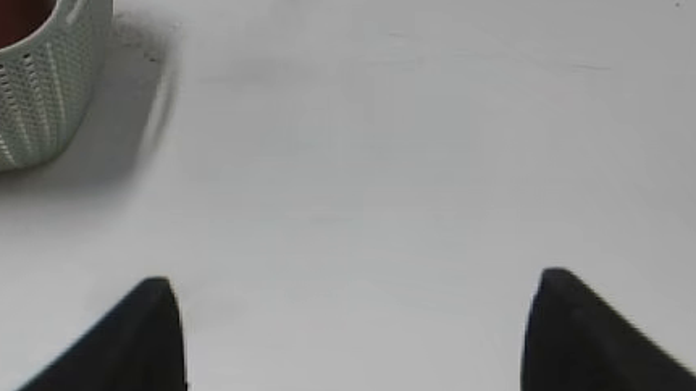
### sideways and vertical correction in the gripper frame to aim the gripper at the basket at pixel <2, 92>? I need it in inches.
5.6 in to the left / 1.3 in down

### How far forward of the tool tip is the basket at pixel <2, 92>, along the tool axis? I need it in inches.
8.5 in

